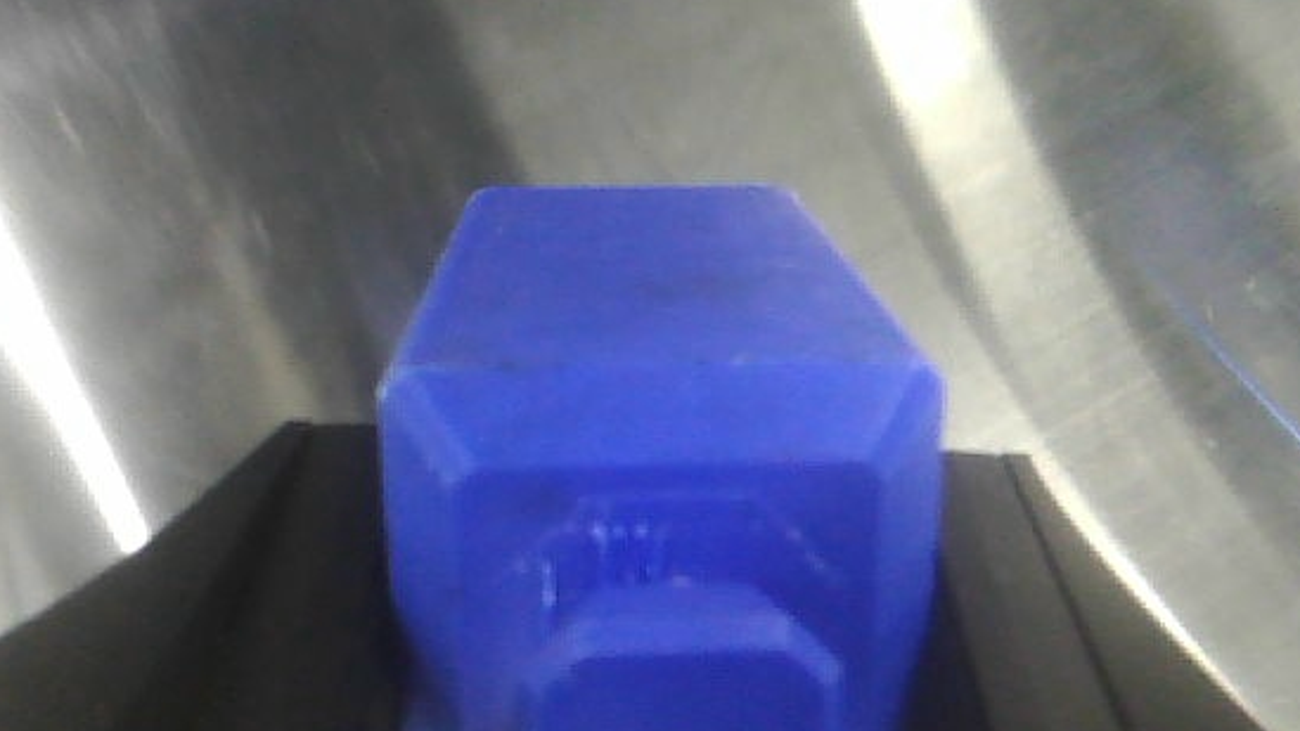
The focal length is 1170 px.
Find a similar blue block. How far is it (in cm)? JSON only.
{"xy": [661, 419], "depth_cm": 8.1}
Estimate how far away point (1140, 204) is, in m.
0.29
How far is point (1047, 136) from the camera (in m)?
0.29
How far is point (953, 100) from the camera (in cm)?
28.5
